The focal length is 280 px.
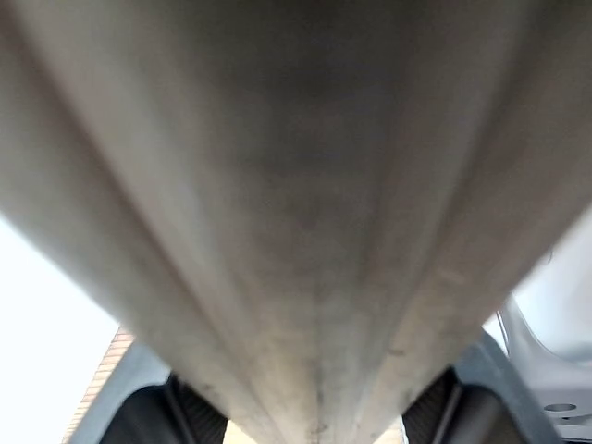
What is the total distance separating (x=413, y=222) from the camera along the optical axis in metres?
0.047

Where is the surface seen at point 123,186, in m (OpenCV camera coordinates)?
(-0.027, -0.008, 0.042)

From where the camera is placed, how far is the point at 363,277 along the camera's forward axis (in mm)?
52

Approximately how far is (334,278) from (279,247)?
1.2 centimetres

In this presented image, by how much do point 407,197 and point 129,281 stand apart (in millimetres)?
50

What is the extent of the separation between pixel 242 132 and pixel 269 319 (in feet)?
0.113

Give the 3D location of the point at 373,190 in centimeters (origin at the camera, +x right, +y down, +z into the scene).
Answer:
(1.1, -0.8, 4.4)

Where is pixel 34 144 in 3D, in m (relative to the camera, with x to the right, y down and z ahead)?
(-0.041, -0.015, 0.042)

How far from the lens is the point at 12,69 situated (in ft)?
0.132

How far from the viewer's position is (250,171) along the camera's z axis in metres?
0.041

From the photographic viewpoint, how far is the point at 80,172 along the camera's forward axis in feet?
0.139

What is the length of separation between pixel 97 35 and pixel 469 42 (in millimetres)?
52

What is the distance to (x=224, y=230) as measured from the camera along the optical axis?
1.76 inches

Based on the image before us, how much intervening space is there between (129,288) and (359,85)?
0.167ft

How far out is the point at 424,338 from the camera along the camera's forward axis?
5.7 cm

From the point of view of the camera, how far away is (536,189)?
0.042 metres

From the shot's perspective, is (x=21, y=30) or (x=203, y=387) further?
(x=203, y=387)

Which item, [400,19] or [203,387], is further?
[203,387]

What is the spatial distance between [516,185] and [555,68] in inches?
0.63

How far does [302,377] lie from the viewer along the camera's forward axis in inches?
2.42
